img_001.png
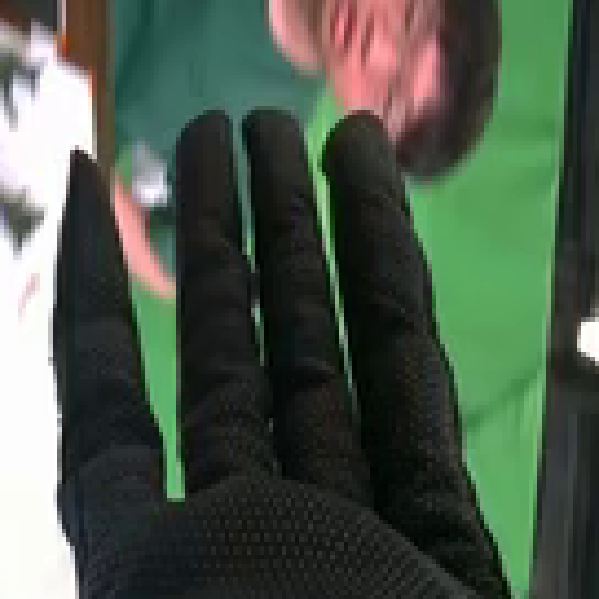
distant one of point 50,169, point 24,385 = point 50,169
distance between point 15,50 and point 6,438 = 14 centimetres
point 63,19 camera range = 39 centimetres
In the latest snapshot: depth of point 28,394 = 31 centimetres
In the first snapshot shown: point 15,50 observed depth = 30 centimetres
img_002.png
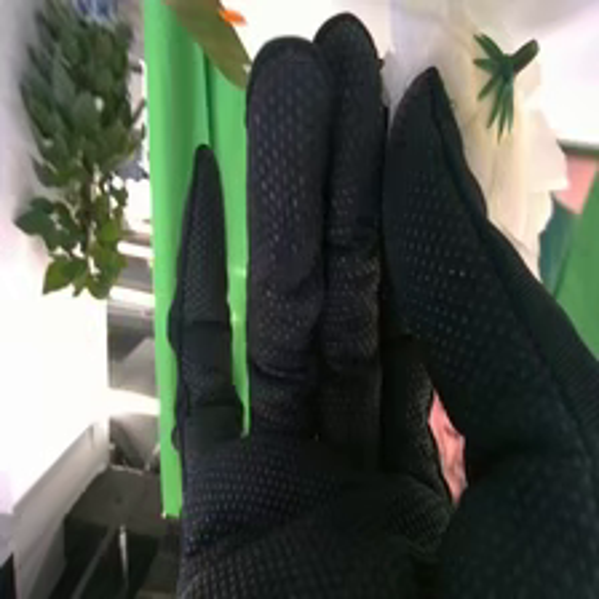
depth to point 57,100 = 234 centimetres
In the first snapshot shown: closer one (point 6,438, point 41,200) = point 6,438
